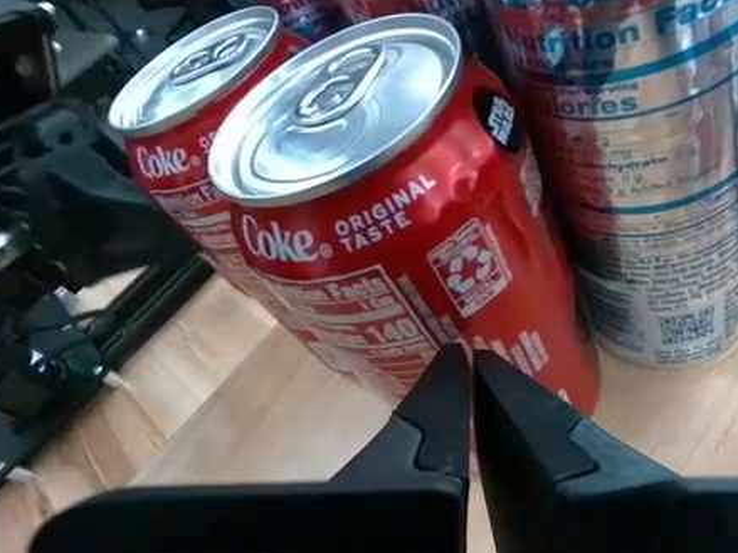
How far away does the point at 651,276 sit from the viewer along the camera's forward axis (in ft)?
0.435

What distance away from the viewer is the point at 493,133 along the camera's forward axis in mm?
103

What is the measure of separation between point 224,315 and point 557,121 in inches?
18.37

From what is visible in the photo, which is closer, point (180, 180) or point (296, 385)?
point (180, 180)

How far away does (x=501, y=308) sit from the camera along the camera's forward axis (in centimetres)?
11.7

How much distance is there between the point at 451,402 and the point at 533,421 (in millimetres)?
12

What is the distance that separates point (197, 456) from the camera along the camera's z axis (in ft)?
0.774

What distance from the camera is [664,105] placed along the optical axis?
98mm

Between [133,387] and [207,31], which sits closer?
[207,31]

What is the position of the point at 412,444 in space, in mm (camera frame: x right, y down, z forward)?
(5, 20, 66)

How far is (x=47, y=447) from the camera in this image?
53.1 cm

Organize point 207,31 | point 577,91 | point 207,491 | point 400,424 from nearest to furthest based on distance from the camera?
point 207,491 < point 400,424 < point 577,91 < point 207,31

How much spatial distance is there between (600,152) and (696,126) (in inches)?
0.74

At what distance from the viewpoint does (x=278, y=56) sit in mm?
153

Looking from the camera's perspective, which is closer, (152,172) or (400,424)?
(400,424)

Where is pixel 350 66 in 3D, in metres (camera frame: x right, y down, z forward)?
(-0.004, -0.044, 0.114)

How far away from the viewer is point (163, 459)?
24.3 cm

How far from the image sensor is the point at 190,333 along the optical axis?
542 mm

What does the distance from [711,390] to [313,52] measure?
0.480ft

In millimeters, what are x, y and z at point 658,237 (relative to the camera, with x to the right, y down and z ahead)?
(69, -9, 122)

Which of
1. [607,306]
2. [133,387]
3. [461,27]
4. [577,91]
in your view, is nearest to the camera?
[577,91]

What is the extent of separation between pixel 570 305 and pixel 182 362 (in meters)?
0.447

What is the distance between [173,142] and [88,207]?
0.327 ft
